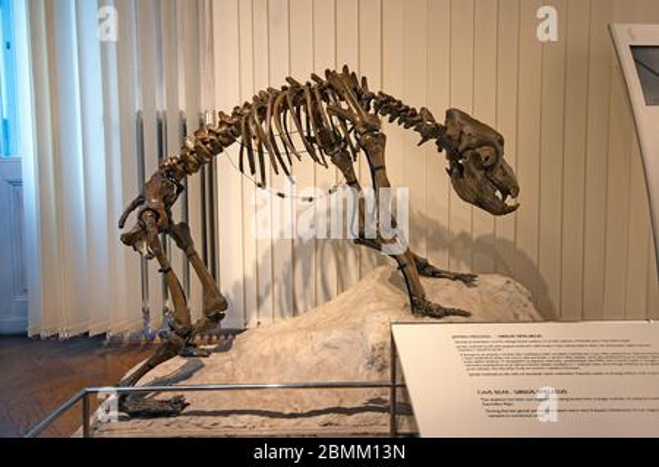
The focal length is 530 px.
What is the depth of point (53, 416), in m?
1.172
